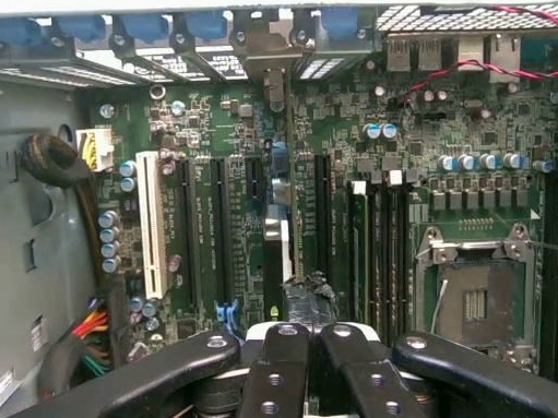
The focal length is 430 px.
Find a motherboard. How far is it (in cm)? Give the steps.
Pixel: (382, 187)
Opposite edges: (98, 198), (546, 205)
Apparent span = √((546 - 98)² + (205 - 198)²) = 448 px
Real span ≈ 27.5 cm
Distance from the camera = focal length · real span / apparent span = 430 · 27.5 / 448 = 26.4 cm
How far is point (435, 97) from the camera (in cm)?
25.1
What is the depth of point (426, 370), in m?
0.094
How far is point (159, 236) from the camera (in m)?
0.254
